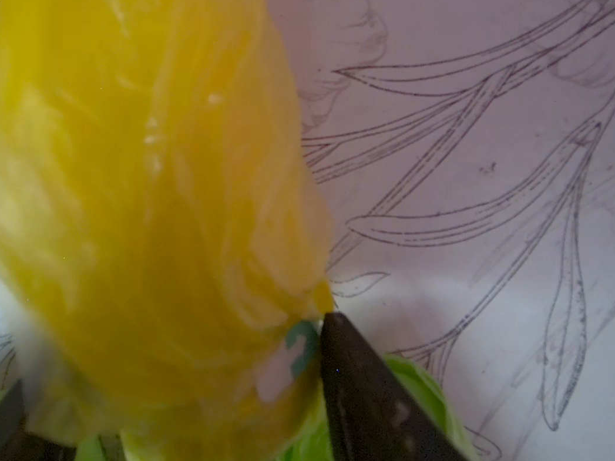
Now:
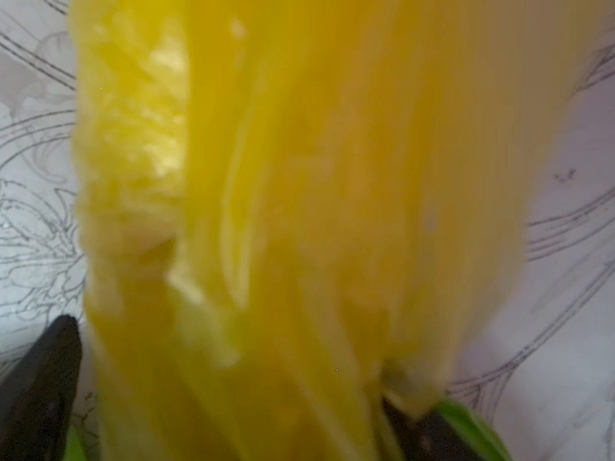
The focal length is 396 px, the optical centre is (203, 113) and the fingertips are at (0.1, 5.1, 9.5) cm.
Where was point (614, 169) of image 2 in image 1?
[527, 162]
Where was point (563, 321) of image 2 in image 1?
[495, 292]
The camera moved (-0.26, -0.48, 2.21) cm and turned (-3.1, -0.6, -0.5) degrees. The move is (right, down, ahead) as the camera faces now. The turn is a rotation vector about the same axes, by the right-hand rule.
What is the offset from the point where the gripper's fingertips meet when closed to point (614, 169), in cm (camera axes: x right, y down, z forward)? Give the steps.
In image 1: (527, 162)
Lens distortion: small
Corrected for the turn = (527, 162) rotated by (3.1, 0.6, 0.5) degrees = (532, 144)
Shift in x = 532 - 614 = -82 px
Pixels from centre = 532 - 203 = 329 px
Depth = (focal length * move right - pixels from centre * move ahead) / shift = (396 * (-0.26) - 329 * 2.21) / (-82) = (-102.96 - 727.09) / (-82) = -830.05 / (-82) = 10.1 cm
Right of the camera = (x - centre x) * depth / focal length = (614 - 203) * 10.1 / 396 = 10.5 cm
Down from the camera = (y - centre y) * depth / focal length = (169 - 113) * 10.1 / 396 = 1.4 cm
Offset = (right, down, depth) - fingertips = (10.5, 1.4, 10.1) - (0.1, 5.1, 9.5) = (10.4, -3.7, 0.6) cm
Would the fingertips close on that exact spot? no
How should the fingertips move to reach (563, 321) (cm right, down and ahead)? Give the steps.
In image 1: (495, 292)
Lens distortion: small
Corrected for the turn = (495, 292) rotated by (3.1, 0.6, 0.5) degrees = (493, 271)
Shift in x = 493 - 563 = -70 px
Pixels from centre = 493 - 203 = 290 px
Depth = (focal length * move right - pixels from centre * move ahead) / shift = (396 * (-0.26) - 290 * 2.21) / (-70) = (-102.96 - 640.9) / (-70) = -743.86 / (-70) = 10.6 cm
Right of the camera: about 9.7 cm
Down from the camera: about 5.2 cm
Offset = (right, down, depth) - fingertips = (9.7, 5.2, 10.6) - (0.1, 5.1, 9.5) = (9.6, 0.1, 1.1) cm
Would the fingertips close on that exact spot? no
